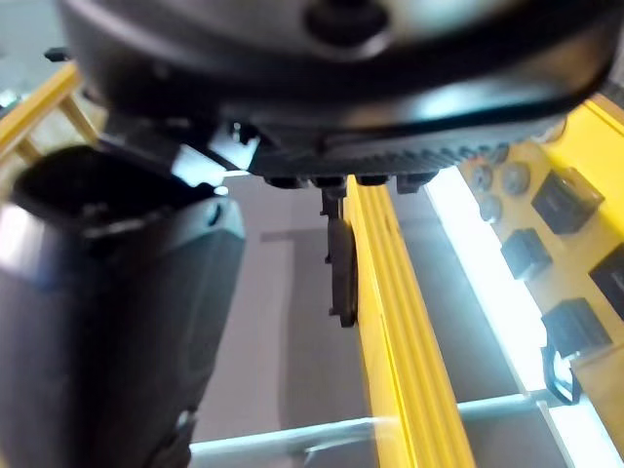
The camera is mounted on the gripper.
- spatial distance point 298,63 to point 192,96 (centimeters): 2
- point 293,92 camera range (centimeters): 5
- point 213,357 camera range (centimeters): 7
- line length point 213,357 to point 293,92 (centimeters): 6
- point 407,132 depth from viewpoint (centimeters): 5
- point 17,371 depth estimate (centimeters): 4
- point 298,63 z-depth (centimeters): 4
